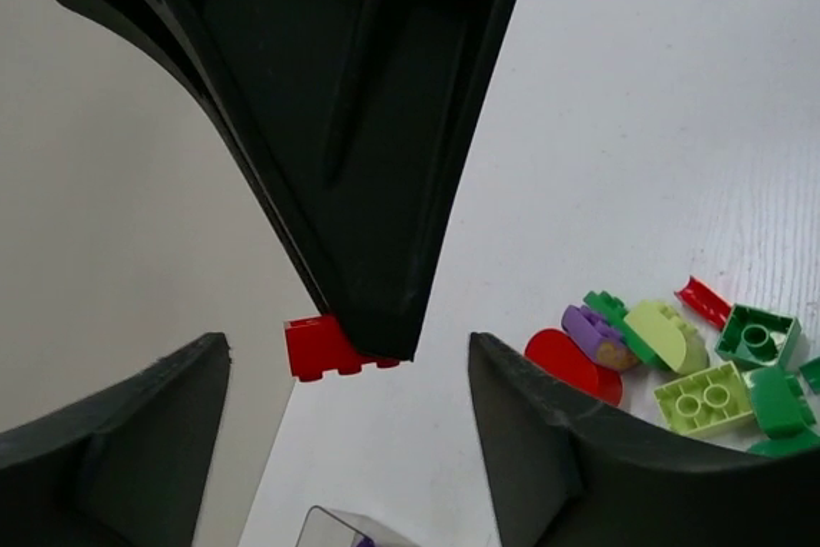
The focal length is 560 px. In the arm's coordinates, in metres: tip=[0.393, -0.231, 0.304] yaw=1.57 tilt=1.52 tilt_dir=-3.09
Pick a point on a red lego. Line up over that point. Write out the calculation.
Red lego: pixel (319, 348)
Spot straight below the gripper: (690, 519)
Offset right in the picture: about 0.019 m, after correcting for the viewing angle (in raw pixels, the point is left of the landing spot)
Offset up in the picture: about -0.019 m, after correcting for the viewing angle (in raw pixels, the point is above the landing spot)
Picture right, in the arm's axes = (cos(yaw), sin(yaw)) = (cos(1.57), sin(1.57)) = (0.001, 1.000)
Picture up, in the arm's axes = (-sin(yaw), cos(yaw)) = (-1.000, 0.001)
Move = offset right * picture right + offset up * picture up = 0.019 * (0.001, 1.000) + (-0.019) * (-1.000, 0.001) = (0.019, 0.019) m
Target = tip + move = (0.393, -0.231) + (0.019, 0.019) = (0.412, -0.212) m
Length of the move = sqrt(0.019^2 + 0.019^2) = 0.027 m
Lined up to begin with (within 0.02 m)? 0.027 >= 0.02, so no
